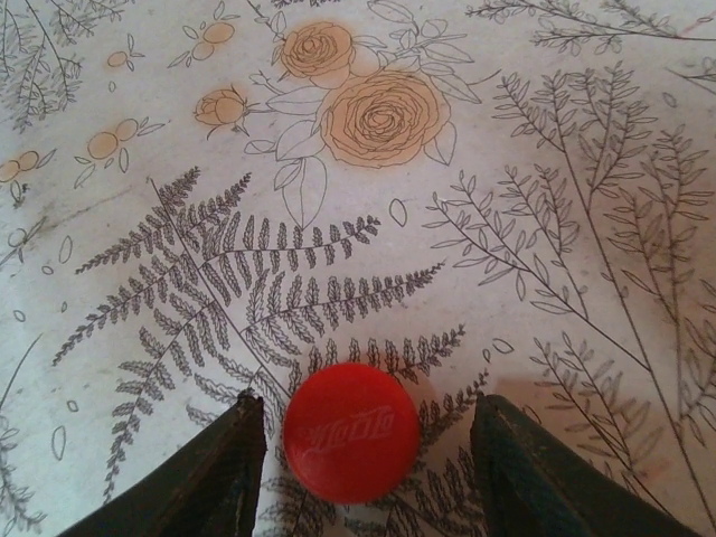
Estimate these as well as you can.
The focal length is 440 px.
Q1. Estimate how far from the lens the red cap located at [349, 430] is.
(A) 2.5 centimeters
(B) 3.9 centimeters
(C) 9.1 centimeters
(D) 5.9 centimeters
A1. C

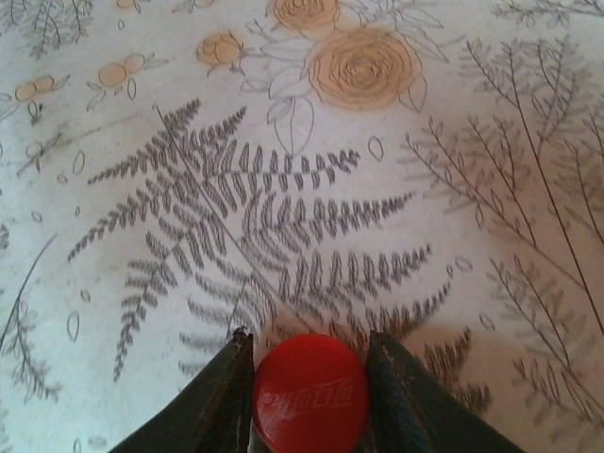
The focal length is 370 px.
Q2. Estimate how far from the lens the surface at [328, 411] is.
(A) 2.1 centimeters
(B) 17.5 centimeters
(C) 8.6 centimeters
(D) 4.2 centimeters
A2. C

